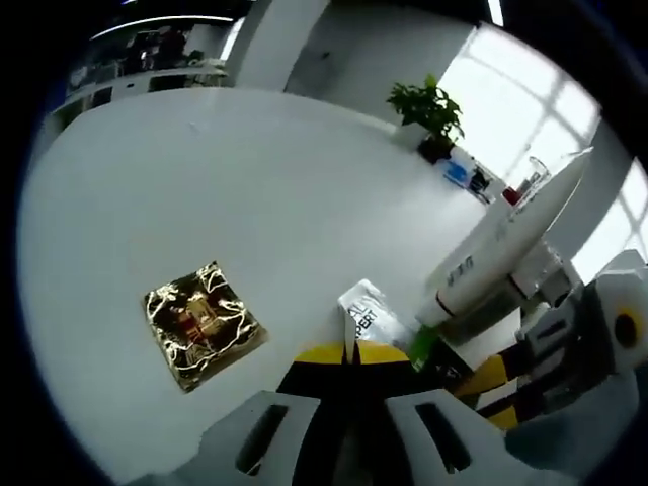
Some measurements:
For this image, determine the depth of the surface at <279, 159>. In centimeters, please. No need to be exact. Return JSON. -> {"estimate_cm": 27}
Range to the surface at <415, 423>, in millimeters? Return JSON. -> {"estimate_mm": 44}
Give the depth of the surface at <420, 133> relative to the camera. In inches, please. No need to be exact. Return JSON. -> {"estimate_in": 32}
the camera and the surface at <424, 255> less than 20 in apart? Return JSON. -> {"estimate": true}
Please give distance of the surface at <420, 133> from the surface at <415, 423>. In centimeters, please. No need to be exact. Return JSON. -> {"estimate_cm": 100}
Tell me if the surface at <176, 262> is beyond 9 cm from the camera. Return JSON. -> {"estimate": true}
